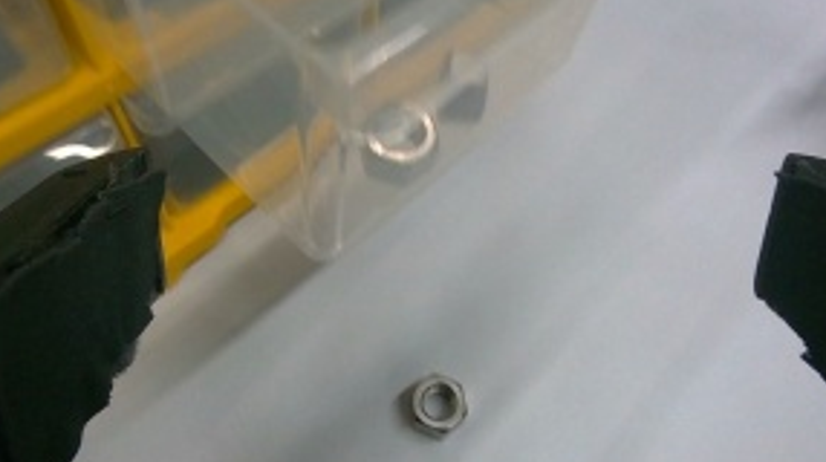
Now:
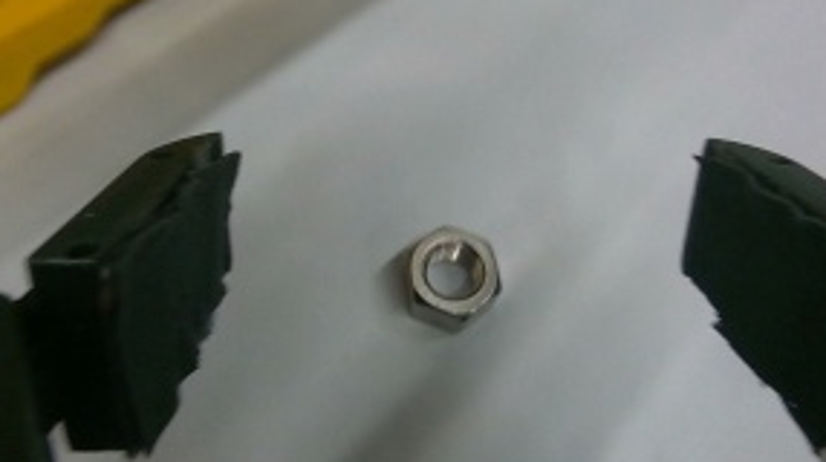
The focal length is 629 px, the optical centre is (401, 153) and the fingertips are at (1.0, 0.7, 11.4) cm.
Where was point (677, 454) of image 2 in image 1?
out of view
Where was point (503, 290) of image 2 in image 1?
[469, 412]
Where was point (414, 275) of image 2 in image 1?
[415, 404]
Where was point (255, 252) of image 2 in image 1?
[310, 396]
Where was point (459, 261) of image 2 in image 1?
[443, 394]
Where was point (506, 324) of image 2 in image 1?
[472, 435]
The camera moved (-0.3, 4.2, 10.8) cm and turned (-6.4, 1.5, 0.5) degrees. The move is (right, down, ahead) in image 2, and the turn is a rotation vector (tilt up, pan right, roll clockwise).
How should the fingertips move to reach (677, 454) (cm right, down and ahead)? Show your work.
In image 1: out of view, so can't triangulate
Depth by eye ≈ 14.1 cm
Right of the camera = (x − centre x) × depth / focal length = (677 − 401) × 14.1 / 629 = 6.2 cm
Down from the camera = (y − centre y) × depth / focal length = (454 − 153) × 14.1 / 629 = 6.7 cm
From the fingertips = (right, down, depth) − fingertips = (6.2, 6.7, 14.1) − (1.0, 0.7, 11.4) = (5.2, 6.0, 2.7) cm
Between the fingers? no
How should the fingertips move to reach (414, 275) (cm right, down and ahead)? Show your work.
In image 1: (415, 404)
Lens distortion: small
Corrected for the turn = (415, 404) rotated by (6.4, -1.5, -0.5) degrees = (400, 326)
Disparity in y = 326 − 275 = 51 px
Pixels from centre = 326 − 153 = 173 px
Depth = (focal length × move down − pixels from centre × move ahead) / disparity = (629 × 4.2 − 173 × 10.8) / 51 = (2641.8 − 1868.4) / 51 = 773.4 / 51 = 15.2 cm
Right of the camera = (x − centre x) × depth / focal length = (414 − 401) × 15.2 / 629 = 0.3 cm
Down from the camera = (y − centre y) × depth / focal length = (275 − 153) × 15.2 / 629 = 2.9 cm
From the fingertips = (right, down, depth) − fingertips = (0.3, 2.9, 15.2) − (1.0, 0.7, 11.4) = (-0.7, 2.2, 3.8) cm
Between the fingers? no
